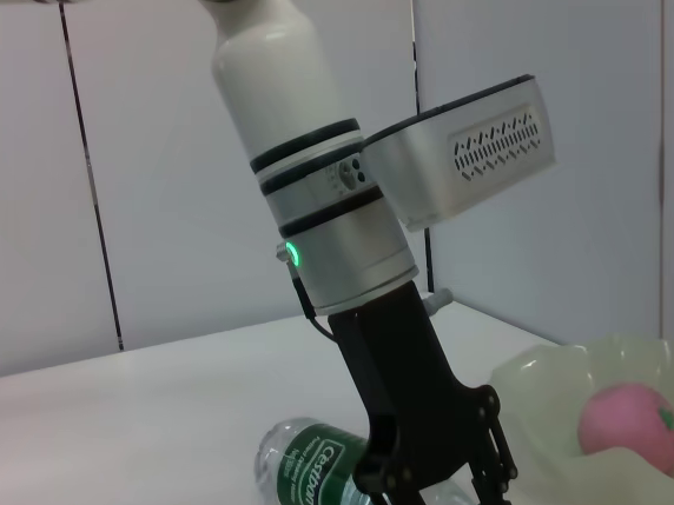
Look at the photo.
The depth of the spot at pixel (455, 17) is 81.1 cm.
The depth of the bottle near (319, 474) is 41.6 cm.
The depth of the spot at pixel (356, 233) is 32.2 cm.
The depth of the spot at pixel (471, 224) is 86.0 cm.
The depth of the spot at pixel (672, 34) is 53.8 cm.
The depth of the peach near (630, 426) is 44.4 cm.
